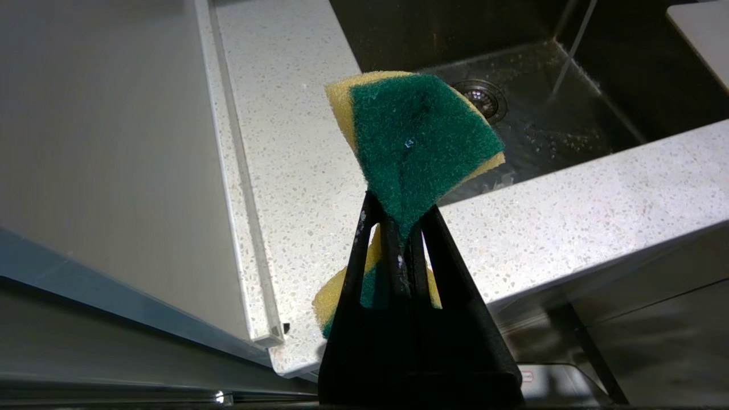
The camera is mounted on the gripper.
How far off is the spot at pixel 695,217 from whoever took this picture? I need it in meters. 0.339 m
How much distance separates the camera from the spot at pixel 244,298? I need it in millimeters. 310 mm
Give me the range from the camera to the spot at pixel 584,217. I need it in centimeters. 34.2 cm
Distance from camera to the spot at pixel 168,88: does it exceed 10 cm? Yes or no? Yes
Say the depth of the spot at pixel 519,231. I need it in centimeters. 33.8 cm
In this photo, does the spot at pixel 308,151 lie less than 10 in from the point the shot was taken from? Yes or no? No
